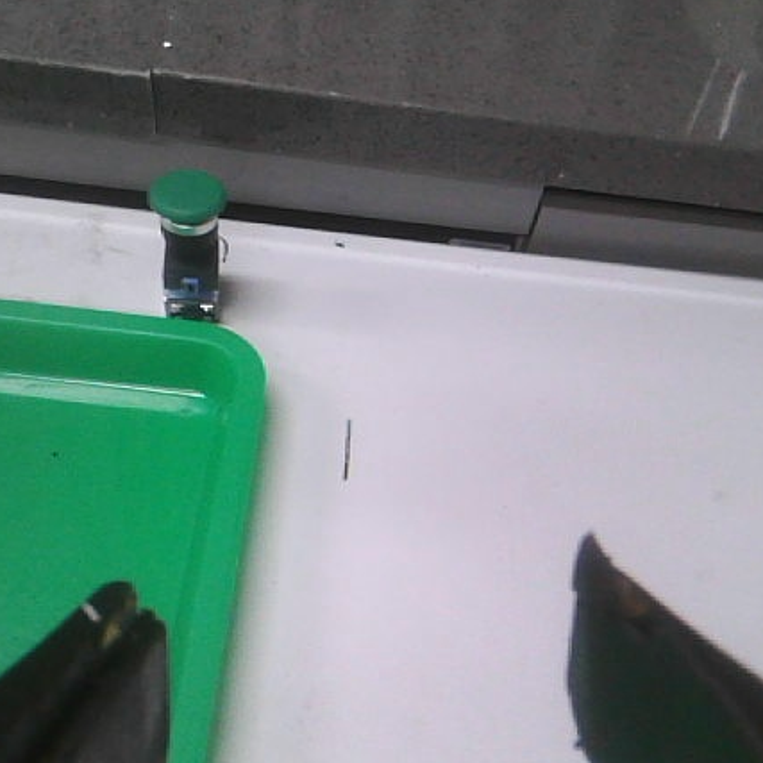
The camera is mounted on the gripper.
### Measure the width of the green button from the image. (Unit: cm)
3.7

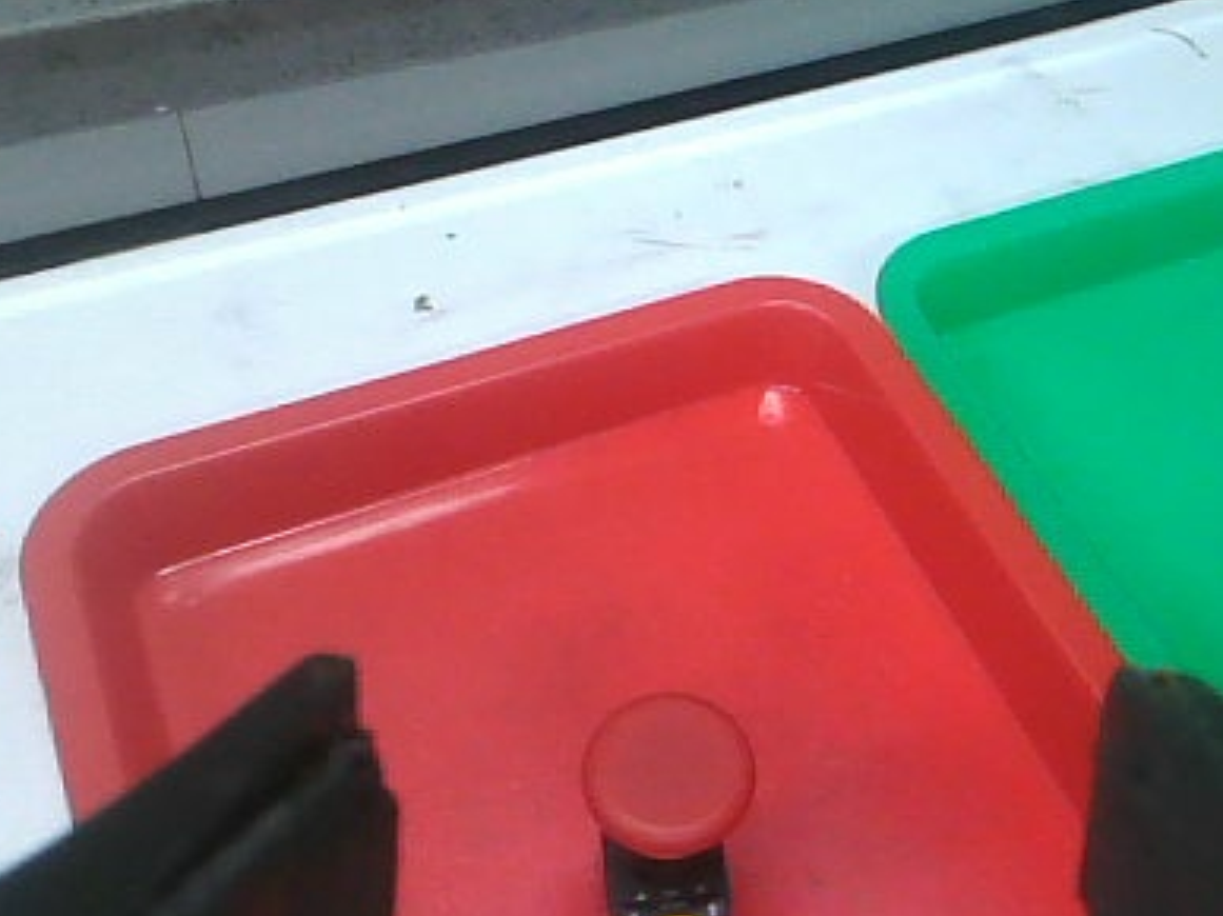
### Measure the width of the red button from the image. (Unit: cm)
3.7

